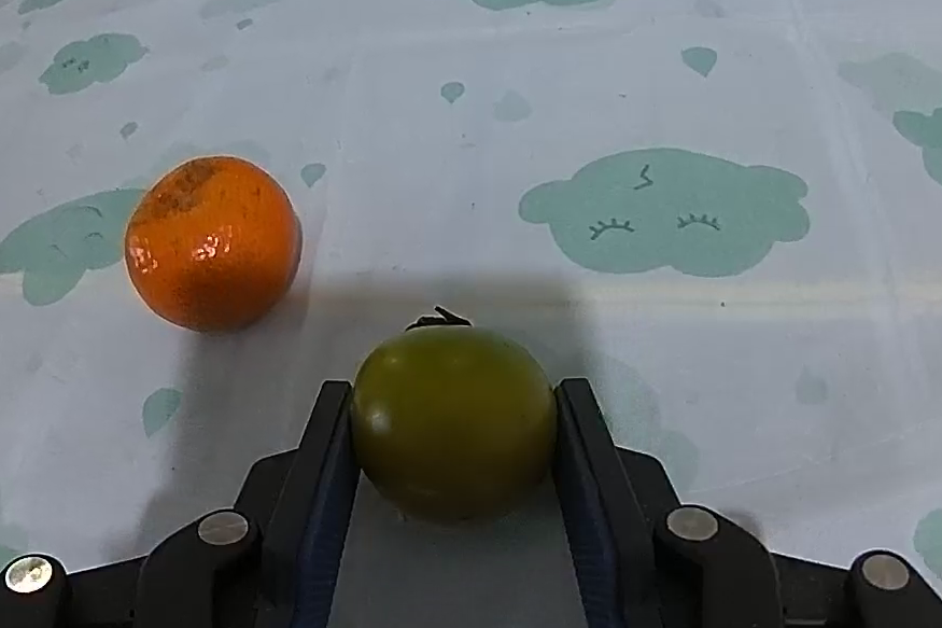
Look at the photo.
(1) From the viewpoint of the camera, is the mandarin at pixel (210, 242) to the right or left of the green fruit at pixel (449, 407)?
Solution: Left.
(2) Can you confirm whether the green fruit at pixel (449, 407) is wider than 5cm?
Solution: No.
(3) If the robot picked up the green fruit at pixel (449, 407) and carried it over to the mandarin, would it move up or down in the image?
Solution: Up.
